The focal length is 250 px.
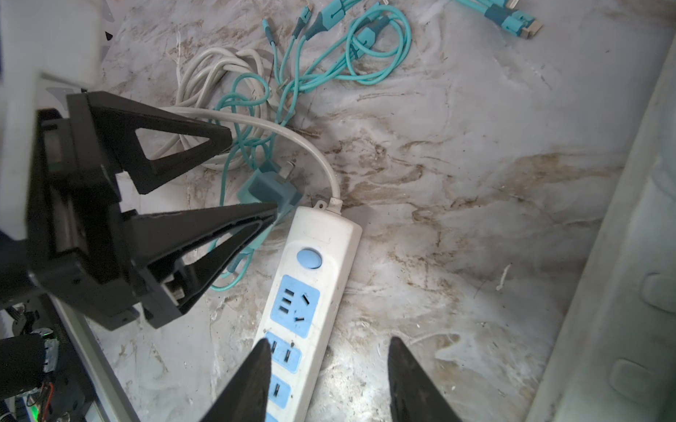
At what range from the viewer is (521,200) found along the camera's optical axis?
172 millimetres

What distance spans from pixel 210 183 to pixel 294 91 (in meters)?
0.131

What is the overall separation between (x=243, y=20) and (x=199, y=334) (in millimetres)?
336

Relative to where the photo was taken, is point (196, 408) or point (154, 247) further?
point (196, 408)

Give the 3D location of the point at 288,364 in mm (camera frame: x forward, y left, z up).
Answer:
(176, 36, -103)

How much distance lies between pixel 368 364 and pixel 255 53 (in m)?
0.297

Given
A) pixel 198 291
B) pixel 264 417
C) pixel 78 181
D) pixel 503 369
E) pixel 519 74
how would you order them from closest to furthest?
pixel 264 417 → pixel 78 181 → pixel 198 291 → pixel 503 369 → pixel 519 74

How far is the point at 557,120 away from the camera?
0.173 metres

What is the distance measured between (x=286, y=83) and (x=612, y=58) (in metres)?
0.253

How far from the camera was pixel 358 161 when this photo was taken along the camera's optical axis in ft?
0.707

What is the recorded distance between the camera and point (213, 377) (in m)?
0.227

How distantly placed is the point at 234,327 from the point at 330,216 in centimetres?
14.2

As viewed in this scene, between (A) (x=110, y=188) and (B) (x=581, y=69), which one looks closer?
(A) (x=110, y=188)

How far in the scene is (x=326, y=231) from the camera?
182 millimetres

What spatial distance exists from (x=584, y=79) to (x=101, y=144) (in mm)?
299

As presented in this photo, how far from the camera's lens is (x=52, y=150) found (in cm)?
10.9

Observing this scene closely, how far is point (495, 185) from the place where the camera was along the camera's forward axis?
0.178 m

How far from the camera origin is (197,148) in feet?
0.614

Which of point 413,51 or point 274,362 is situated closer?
point 274,362

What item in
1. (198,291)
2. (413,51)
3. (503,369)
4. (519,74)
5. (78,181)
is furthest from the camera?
(413,51)

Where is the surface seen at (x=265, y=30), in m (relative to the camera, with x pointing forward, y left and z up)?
(0.268, 0.080, 0.186)

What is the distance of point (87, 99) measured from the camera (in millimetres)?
133

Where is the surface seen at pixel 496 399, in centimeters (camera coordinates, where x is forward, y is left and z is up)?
(15.8, -10.0, -11.1)
